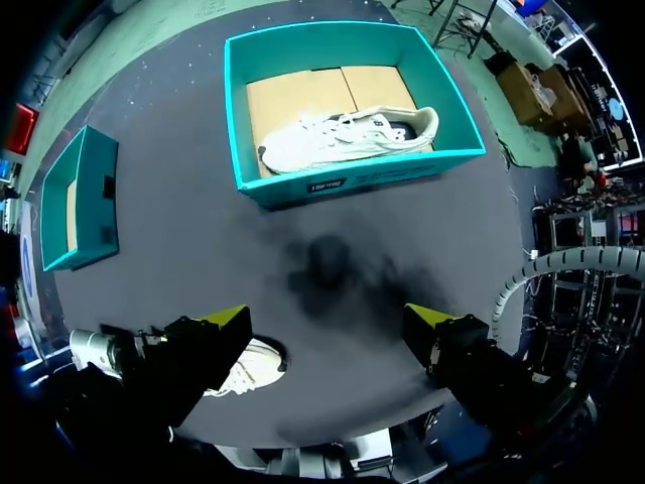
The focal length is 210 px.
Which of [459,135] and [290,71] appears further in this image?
[290,71]

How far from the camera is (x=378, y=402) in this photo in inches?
14.45

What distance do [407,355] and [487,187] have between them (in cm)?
43.7

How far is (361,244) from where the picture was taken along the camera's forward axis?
0.376m

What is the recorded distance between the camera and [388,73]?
38.6 cm

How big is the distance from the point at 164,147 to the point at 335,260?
1.451ft

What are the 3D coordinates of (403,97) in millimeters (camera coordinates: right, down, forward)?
(171, -302, 388)

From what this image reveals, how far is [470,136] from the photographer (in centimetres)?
27.5

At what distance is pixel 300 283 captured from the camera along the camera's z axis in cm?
36.5

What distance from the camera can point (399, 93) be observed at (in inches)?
15.23

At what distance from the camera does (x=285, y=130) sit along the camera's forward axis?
0.998ft

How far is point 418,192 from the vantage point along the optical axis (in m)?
0.389

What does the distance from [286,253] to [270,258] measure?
3.0cm

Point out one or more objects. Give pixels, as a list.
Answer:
- teal cardboard shoebox [344, 185]

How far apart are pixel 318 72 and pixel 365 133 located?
0.253 meters

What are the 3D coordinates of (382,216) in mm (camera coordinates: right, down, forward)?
(101, -29, 381)

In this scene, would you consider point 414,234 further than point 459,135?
Yes
